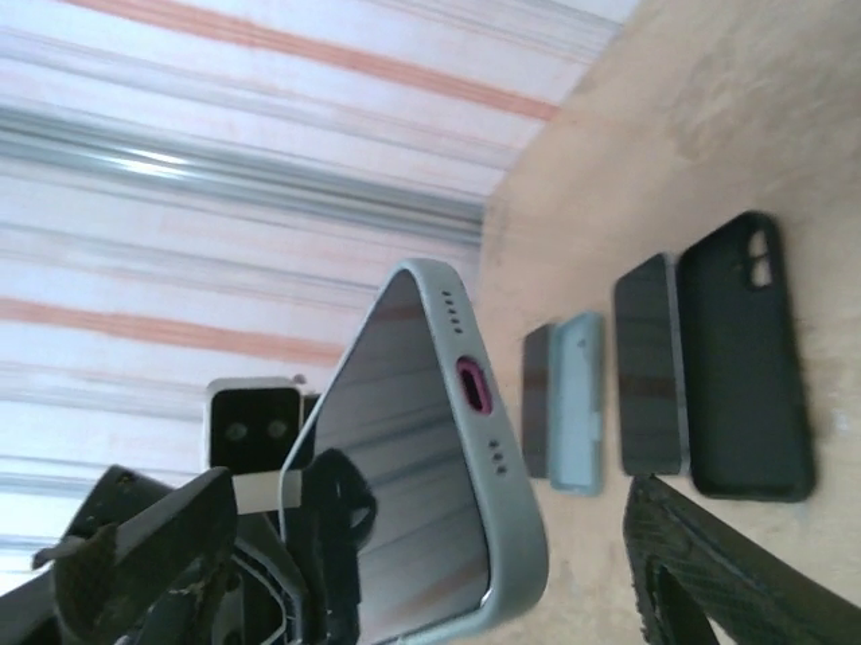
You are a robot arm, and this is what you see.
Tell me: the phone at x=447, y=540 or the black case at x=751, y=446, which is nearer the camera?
The phone
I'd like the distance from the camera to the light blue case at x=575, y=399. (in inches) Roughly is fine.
Approx. 18 in
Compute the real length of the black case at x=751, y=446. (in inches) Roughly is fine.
Approx. 6 in
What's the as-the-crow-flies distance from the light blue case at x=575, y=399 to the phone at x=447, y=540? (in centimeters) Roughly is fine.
Approx. 38 cm
